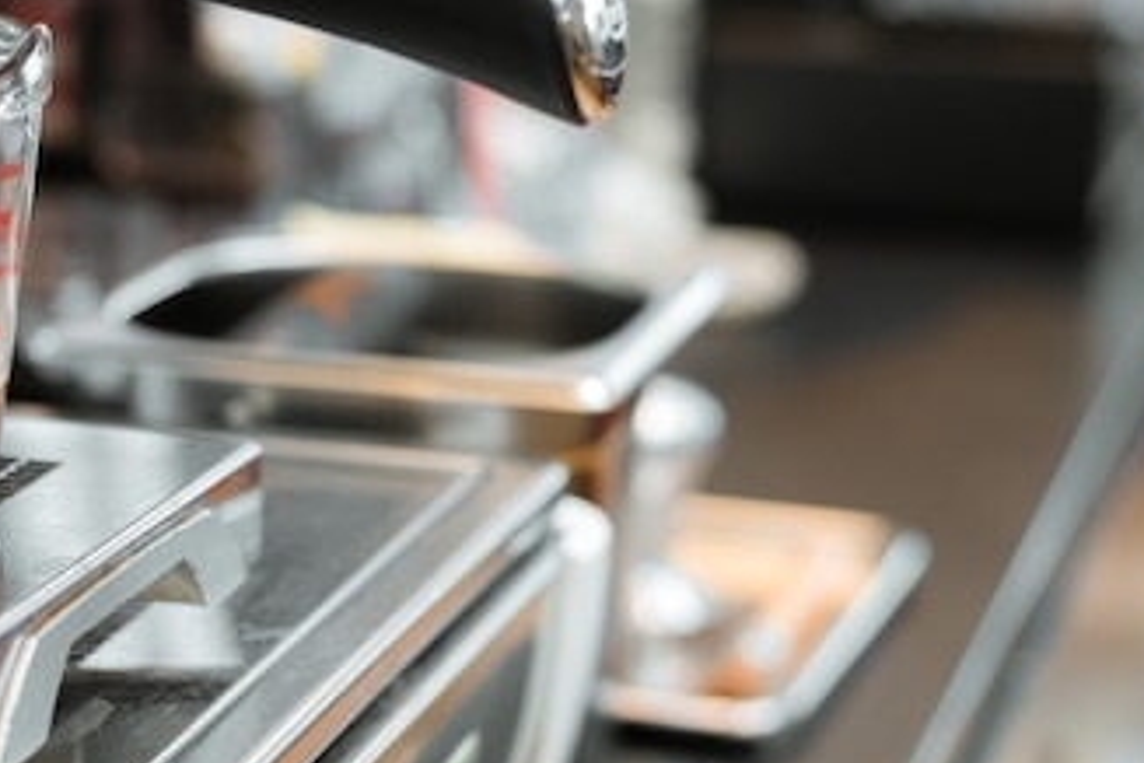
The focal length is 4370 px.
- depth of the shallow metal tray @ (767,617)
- 116.4 cm.
